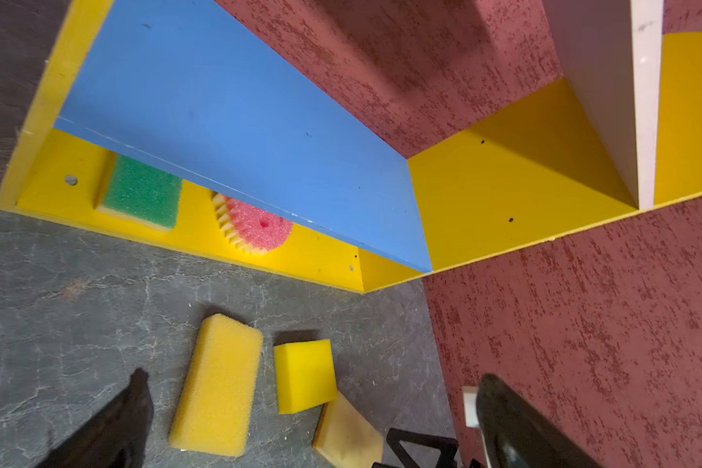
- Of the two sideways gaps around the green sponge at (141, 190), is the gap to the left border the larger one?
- no
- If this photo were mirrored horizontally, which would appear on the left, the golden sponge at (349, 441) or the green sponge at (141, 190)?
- the golden sponge
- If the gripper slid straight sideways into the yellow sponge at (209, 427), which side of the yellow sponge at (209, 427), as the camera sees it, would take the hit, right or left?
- right
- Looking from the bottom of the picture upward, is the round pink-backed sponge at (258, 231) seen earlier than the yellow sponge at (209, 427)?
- no
